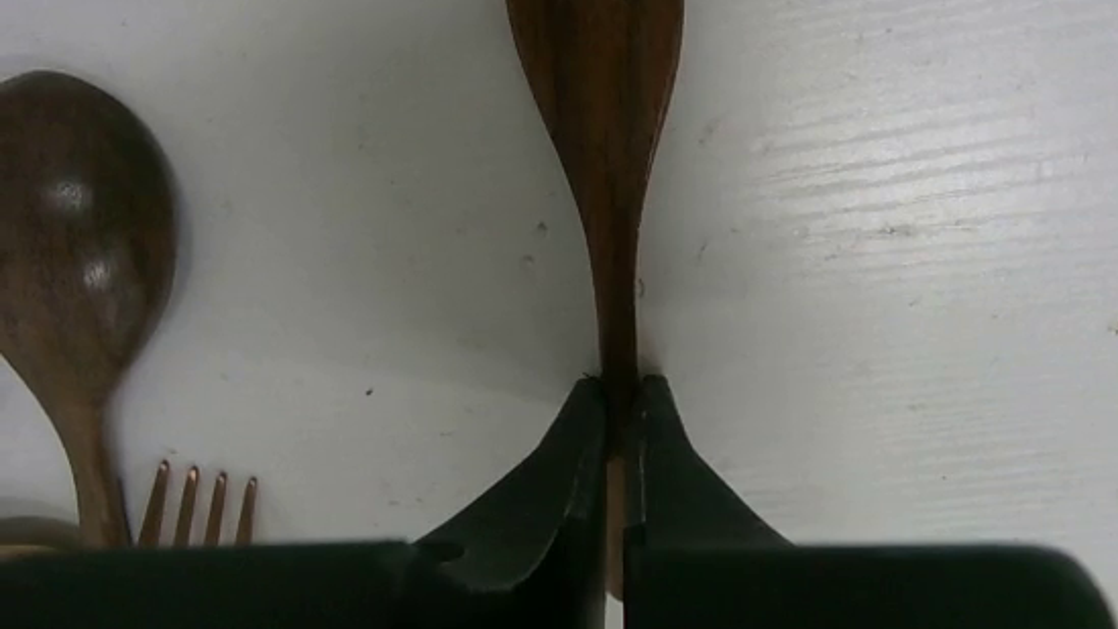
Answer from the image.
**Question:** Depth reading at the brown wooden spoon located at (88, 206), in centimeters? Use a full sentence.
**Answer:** The depth at the brown wooden spoon located at (88, 206) is 12.1 cm.

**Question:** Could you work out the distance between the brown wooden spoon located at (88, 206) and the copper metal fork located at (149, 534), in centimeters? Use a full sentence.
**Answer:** The segment joining the brown wooden spoon located at (88, 206) and the copper metal fork located at (149, 534) has a length of 8.4 cm.

